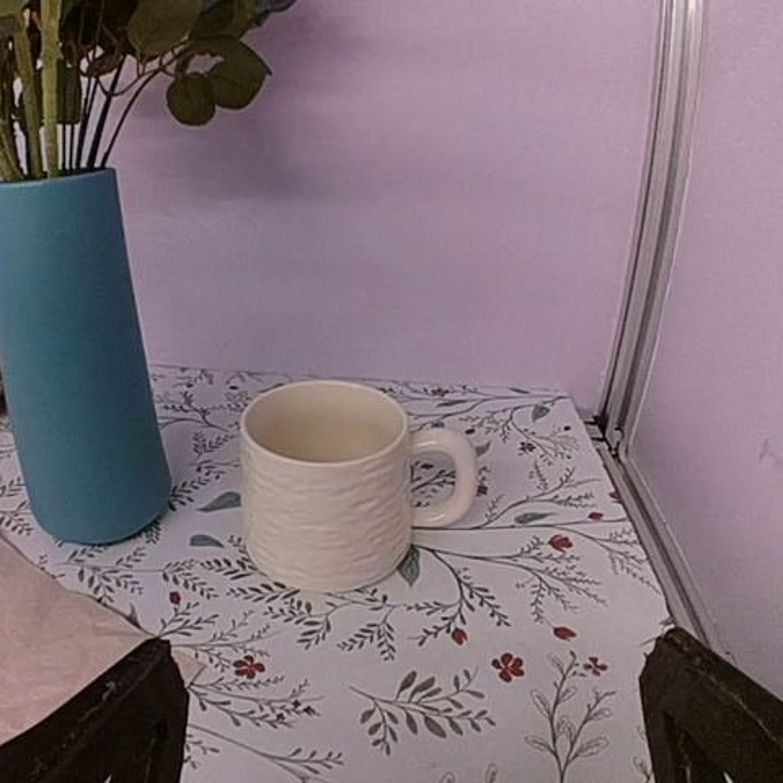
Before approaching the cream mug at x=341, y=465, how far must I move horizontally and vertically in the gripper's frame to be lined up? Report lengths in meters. left 0.031, down 0.053
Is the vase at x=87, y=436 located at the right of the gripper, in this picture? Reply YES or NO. NO.
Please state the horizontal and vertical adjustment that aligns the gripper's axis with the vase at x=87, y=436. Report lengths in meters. left 0.173, down 0.049
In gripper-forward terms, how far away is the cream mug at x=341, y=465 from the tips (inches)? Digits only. 6.0
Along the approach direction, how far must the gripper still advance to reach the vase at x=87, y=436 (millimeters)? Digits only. 168
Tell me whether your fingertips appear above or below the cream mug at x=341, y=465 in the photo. Below.
